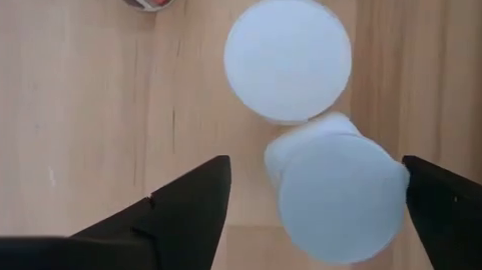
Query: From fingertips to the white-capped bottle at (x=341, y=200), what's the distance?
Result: 1.8 centimetres from the fingertips.
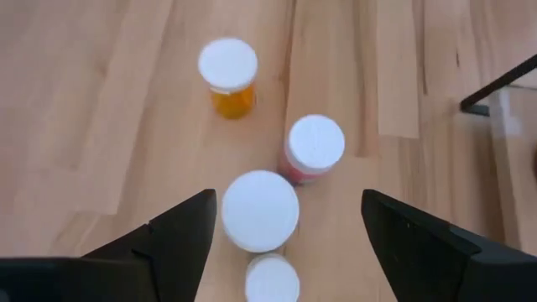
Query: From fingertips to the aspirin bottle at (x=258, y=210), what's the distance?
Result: 4.5 centimetres from the fingertips.
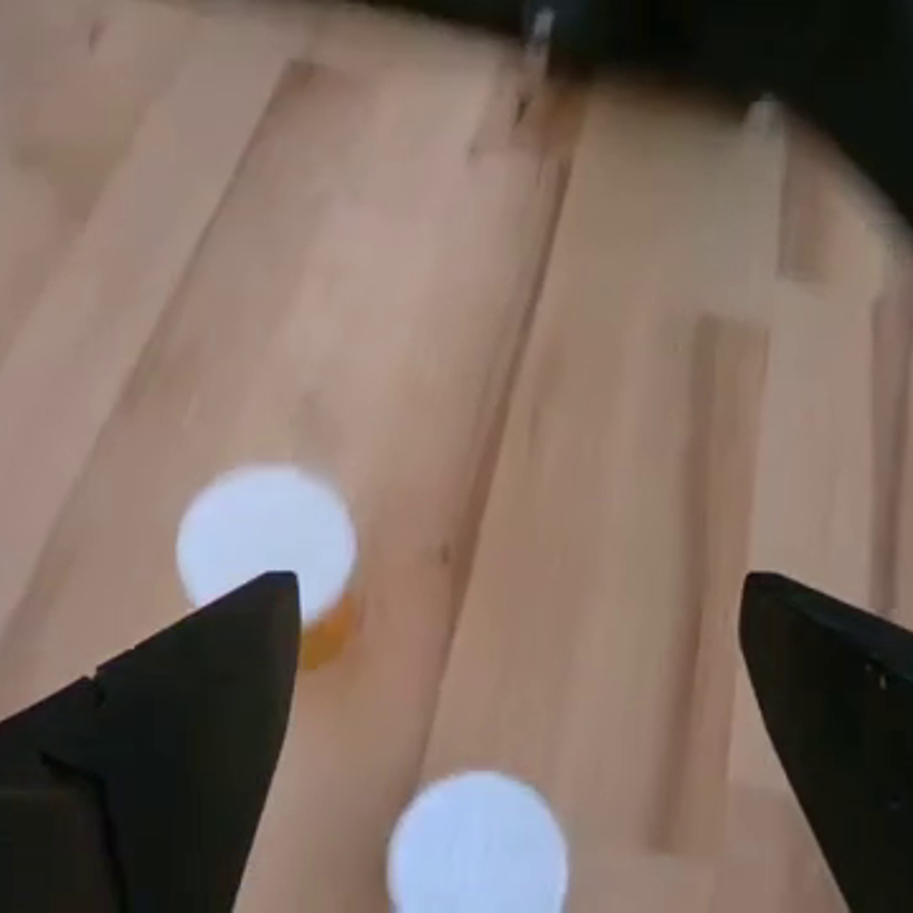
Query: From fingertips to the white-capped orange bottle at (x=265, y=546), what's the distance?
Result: 11.6 centimetres from the fingertips.
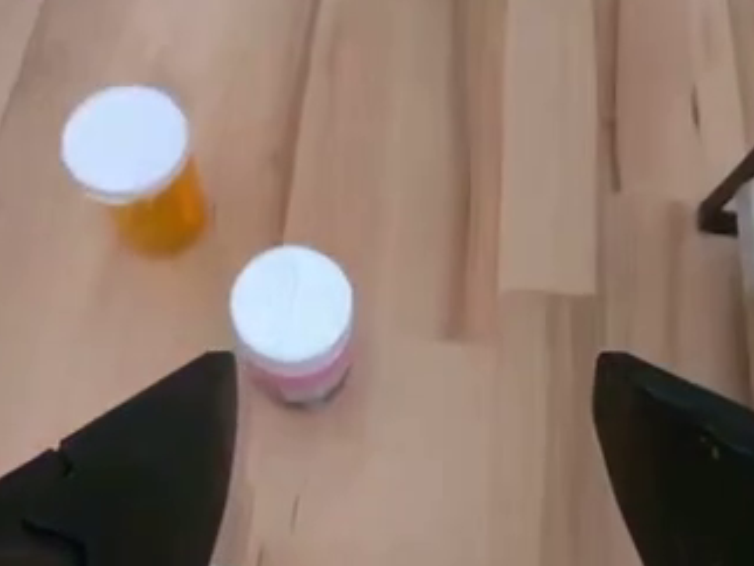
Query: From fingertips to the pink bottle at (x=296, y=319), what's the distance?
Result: 12.8 centimetres from the fingertips.
